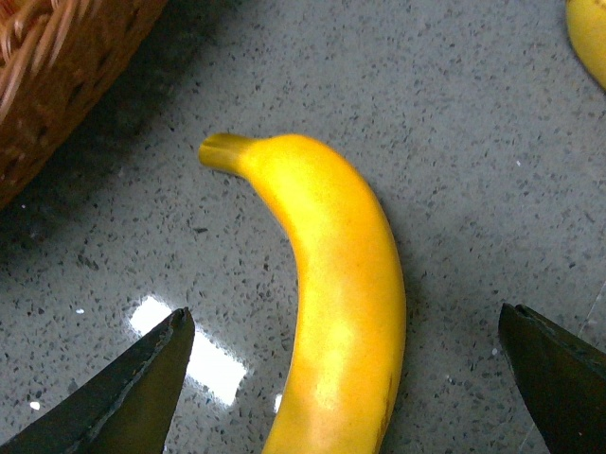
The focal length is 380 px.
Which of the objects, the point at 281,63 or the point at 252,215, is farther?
the point at 281,63

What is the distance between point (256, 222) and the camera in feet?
0.537

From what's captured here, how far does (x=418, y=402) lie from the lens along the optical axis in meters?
0.140

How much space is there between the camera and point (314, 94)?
0.599 ft

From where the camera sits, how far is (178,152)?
17.9 centimetres

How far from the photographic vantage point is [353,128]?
0.175 meters

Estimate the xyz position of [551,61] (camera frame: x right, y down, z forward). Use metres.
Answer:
(0.116, -0.080, 0.175)

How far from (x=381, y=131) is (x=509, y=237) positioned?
0.072 metres

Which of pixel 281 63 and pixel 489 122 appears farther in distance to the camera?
pixel 281 63

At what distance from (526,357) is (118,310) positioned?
14.9cm

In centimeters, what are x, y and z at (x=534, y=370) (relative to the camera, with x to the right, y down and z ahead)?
(5.4, 3.3, 8.8)

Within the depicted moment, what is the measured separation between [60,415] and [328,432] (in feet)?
0.227

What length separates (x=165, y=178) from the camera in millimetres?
175

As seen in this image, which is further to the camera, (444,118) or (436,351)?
(444,118)

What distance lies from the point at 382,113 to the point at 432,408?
12.7 centimetres

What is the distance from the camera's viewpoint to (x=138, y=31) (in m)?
0.162

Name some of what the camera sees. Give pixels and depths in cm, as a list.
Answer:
- banana [341, 313]: 11.6 cm

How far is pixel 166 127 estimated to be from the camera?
18.4 centimetres
